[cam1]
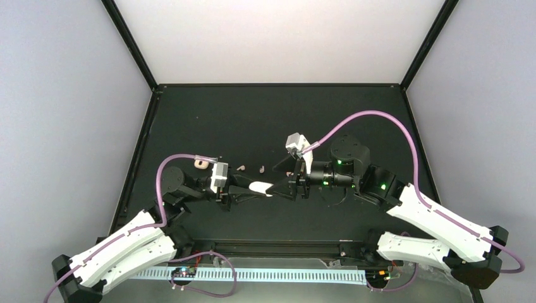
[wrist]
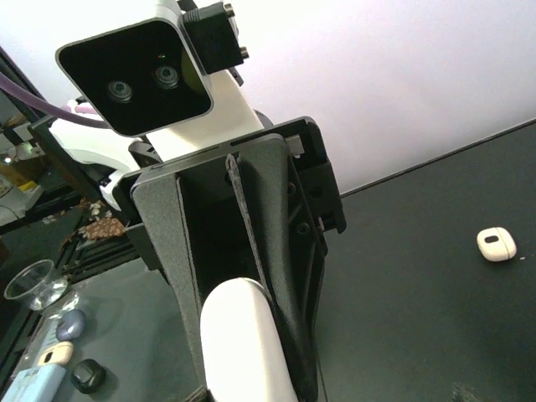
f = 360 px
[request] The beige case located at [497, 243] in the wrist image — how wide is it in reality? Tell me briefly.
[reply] Approximately 4.8 cm.
